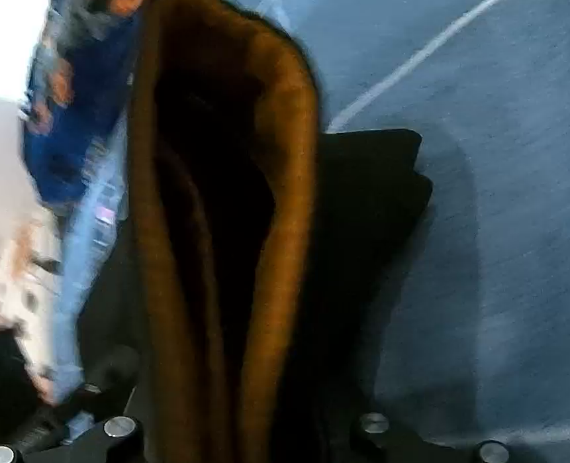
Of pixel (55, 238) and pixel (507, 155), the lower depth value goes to pixel (507, 155).
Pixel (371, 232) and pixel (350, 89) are 0.070 metres apart.
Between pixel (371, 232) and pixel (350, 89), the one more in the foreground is pixel (371, 232).
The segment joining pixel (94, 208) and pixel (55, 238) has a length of 0.384 metres.
